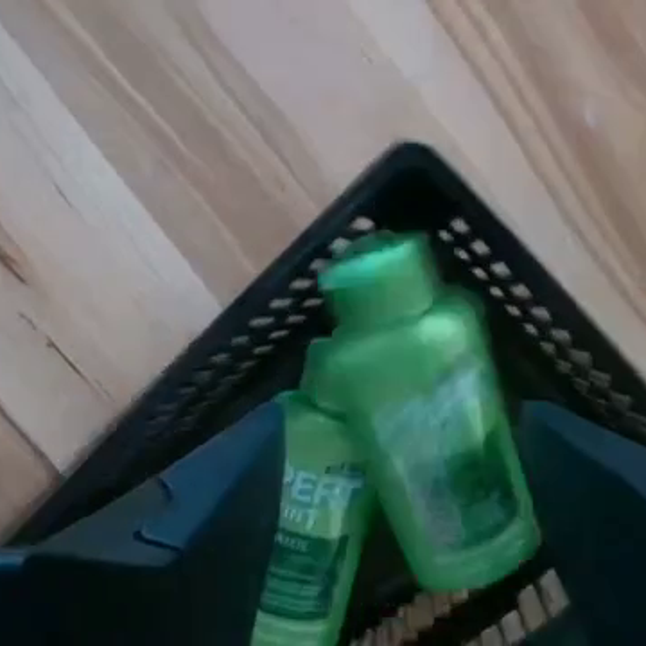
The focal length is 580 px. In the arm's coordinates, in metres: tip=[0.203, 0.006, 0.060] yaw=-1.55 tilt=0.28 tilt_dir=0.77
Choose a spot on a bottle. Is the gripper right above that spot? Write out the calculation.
Bottle: at (408, 350)
Going straight down, the gripper lands at: (424, 386)
Gap right in the picture ≈ -0.004 m
Gap up in the picture ≈ 0.008 m
Picture right, in the arm's axes = (cos(yaw), sin(yaw)) = (cos(-1.55), sin(-1.55)) = (0.021, -1.000)
Picture up, in the arm's axes = (-sin(yaw), cos(yaw)) = (1.000, 0.021)
Move = gap right * picture right + gap up * picture up = -0.004 * (0.021, -1.000) + 0.008 * (1.000, 0.021) = (0.008, 0.004) m
Target = tip + move = (0.203, 0.006) + (0.008, 0.004) = (0.211, 0.010) m
Length of the move = sqrt(0.008^2 + 0.004^2) = 0.009 m
Lined up (within 0.02 m)? 0.009 < 0.02, so yes
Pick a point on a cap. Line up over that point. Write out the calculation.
Cap: at (379, 284)
Going straight down, the gripper lands at: (424, 386)
Gap right in the picture ≈ -0.010 m
Gap up in the picture ≈ 0.023 m
Picture right, in the arm's axes = (cos(yaw), sin(yaw)) = (cos(-1.55), sin(-1.55)) = (0.021, -1.000)
Picture up, in the arm's axes = (-sin(yaw), cos(yaw)) = (1.000, 0.021)
Move = gap right * picture right + gap up * picture up = -0.010 * (0.021, -1.000) + 0.023 * (1.000, 0.021) = (0.023, 0.010) m
Target = tip + move = (0.203, 0.006) + (0.023, 0.010) = (0.226, 0.016) m
Length of the move = sqrt(0.023^2 + 0.010^2) = 0.025 m
Lined up before the move (within 0.02 m)? 0.025 >= 0.02, so no
